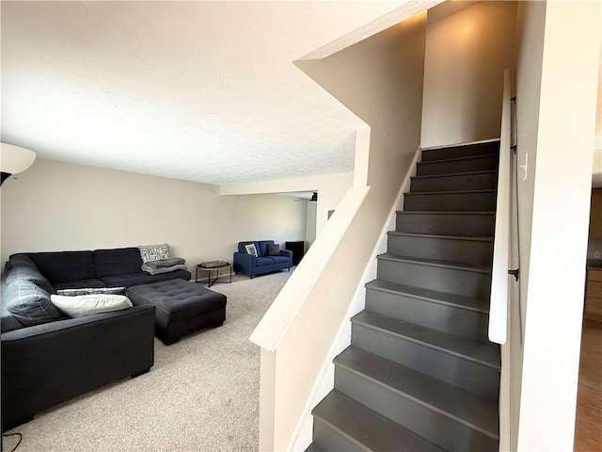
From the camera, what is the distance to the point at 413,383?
1.34m

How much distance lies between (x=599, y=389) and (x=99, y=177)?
6.53 meters

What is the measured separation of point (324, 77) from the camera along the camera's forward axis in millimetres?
1371

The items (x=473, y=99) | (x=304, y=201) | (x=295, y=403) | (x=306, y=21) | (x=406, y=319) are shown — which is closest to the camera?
(x=306, y=21)

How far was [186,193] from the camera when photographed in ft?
16.7

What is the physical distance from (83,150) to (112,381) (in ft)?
8.12

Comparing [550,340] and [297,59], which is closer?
[550,340]

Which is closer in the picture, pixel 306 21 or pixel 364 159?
pixel 306 21

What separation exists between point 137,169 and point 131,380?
3.11 meters

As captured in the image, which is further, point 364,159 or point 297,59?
point 364,159

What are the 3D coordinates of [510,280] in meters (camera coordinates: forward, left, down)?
(1.15, -0.99, 0.26)

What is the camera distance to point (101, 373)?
1884 mm

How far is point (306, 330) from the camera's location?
130 centimetres

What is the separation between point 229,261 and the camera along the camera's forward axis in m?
5.96

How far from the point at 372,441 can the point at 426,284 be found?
3.40ft

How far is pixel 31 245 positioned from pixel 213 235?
2812mm

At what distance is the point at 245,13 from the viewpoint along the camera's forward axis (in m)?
0.89

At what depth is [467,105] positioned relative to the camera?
10.5ft

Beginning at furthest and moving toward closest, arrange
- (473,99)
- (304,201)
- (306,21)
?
(304,201) > (473,99) > (306,21)

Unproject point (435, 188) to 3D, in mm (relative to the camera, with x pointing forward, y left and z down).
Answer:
(2449, -1354, -375)

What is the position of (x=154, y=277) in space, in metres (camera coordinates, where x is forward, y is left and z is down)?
(3.95, 2.38, 0.83)

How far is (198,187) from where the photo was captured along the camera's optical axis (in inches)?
207

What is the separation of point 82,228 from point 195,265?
2019 mm
